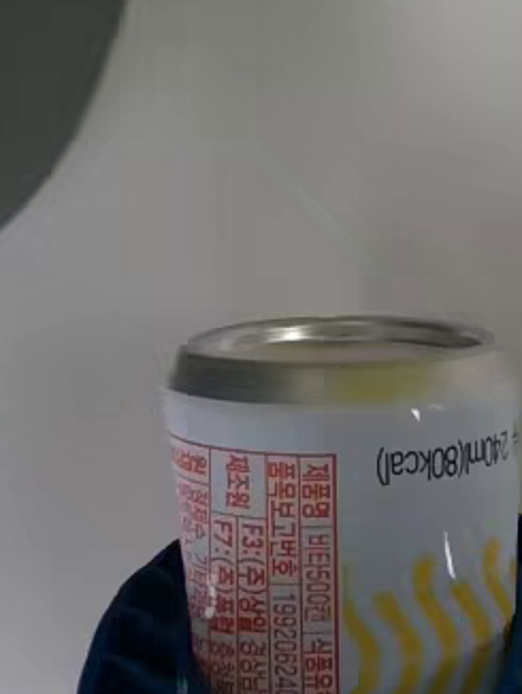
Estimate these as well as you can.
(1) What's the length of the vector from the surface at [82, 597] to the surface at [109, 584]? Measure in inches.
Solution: Around 0.3 inches, point to point.
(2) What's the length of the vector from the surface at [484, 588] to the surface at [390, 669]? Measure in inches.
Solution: Around 0.6 inches, point to point.
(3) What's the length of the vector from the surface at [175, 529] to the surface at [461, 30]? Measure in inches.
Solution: Around 4.5 inches, point to point.
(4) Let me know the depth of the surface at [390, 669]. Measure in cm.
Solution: 10.5 centimeters.
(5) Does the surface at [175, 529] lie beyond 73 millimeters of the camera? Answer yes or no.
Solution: yes
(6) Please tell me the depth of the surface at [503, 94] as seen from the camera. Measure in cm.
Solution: Its depth is about 14.9 centimeters.
